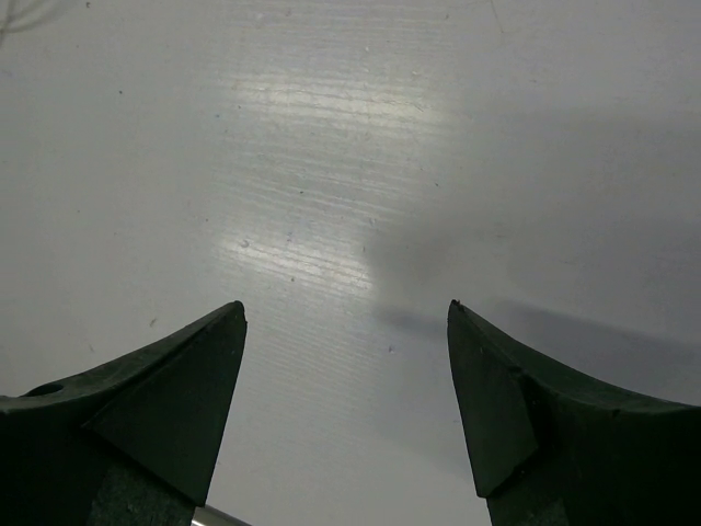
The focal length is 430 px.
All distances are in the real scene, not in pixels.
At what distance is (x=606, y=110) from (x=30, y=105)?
311 mm

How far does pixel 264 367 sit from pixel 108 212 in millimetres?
131

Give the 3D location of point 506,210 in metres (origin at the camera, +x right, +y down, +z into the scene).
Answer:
(0.062, -0.021, 0.180)

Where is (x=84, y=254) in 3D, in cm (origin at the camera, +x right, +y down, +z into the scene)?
(-17.0, -0.4, 26.5)

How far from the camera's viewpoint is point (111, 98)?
0.779ft

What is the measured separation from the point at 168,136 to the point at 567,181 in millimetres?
198

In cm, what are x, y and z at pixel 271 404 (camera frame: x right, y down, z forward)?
(-4.9, 8.0, 23.7)

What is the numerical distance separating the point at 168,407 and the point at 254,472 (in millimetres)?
185

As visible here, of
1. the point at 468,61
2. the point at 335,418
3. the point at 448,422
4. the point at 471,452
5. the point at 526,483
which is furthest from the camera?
the point at 335,418

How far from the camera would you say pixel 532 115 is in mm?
171

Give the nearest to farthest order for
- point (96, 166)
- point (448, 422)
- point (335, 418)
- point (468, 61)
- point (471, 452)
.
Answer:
1. point (471, 452)
2. point (468, 61)
3. point (448, 422)
4. point (335, 418)
5. point (96, 166)

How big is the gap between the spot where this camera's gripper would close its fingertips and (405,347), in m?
0.067

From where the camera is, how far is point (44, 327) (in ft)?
0.948

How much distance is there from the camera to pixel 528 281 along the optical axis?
0.182m

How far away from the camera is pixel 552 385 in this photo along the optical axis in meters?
0.078

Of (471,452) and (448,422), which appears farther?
(448,422)

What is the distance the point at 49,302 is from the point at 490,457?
11.80 inches

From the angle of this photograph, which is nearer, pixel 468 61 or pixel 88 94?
pixel 468 61

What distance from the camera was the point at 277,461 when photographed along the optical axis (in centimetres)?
24.3

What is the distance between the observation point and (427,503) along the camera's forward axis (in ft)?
0.708

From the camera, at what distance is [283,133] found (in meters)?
0.207

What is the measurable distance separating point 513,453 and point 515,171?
123 mm

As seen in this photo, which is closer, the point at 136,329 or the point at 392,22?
the point at 392,22

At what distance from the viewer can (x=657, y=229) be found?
163 millimetres

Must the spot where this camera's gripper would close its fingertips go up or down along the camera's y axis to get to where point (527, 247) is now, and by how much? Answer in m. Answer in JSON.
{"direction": "up", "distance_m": 0.024}

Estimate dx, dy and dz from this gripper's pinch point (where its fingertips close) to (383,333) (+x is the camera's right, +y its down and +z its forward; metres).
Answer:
(0.017, 0.017, 0.058)

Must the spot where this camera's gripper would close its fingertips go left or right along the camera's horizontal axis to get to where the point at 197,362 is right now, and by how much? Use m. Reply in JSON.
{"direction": "left", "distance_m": 0.035}
